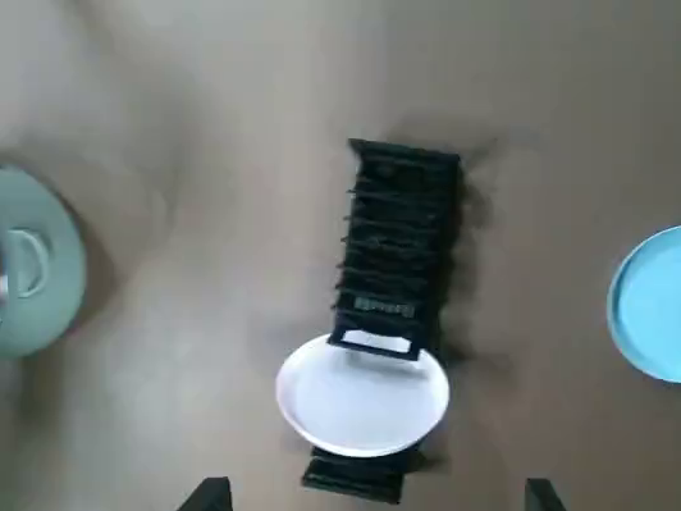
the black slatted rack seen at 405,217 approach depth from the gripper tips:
0.426 metres.
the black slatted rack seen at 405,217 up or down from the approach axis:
Up.
